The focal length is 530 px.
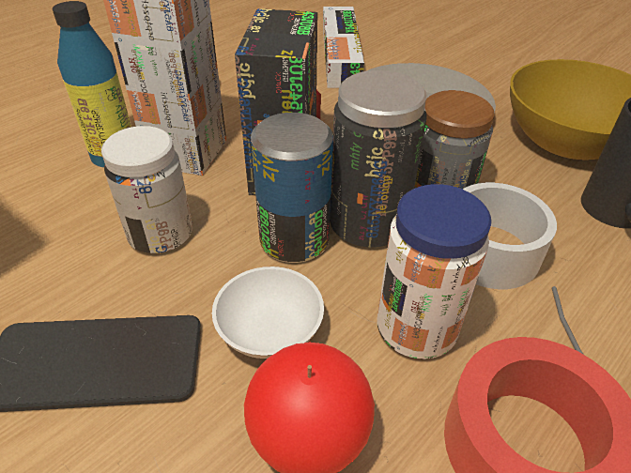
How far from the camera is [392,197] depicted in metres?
0.456

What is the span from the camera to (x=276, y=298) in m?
0.448

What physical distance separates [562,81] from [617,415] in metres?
0.468

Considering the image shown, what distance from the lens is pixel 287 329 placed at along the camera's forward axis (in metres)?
0.428

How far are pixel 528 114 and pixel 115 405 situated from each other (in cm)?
49.2

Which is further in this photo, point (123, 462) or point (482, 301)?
point (482, 301)

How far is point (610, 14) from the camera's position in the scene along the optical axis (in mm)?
924

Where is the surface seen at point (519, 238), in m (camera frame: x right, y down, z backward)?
(0.198, 0.002, -0.512)

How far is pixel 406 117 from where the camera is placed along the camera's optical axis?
40.6 centimetres

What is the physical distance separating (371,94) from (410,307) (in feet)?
0.560

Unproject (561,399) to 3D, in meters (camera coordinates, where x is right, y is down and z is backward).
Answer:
(0.174, 0.115, -0.373)

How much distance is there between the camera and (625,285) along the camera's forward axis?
18.57 inches

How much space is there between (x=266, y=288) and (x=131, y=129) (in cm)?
17.9

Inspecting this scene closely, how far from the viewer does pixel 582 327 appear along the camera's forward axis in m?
0.438

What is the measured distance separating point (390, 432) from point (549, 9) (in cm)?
86.1

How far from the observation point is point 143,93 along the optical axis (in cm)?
52.3

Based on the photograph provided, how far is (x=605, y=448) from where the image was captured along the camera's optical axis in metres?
0.328

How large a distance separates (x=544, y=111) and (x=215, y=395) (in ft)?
1.738

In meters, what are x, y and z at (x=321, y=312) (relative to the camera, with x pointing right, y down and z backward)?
(0.005, 0.059, -0.411)
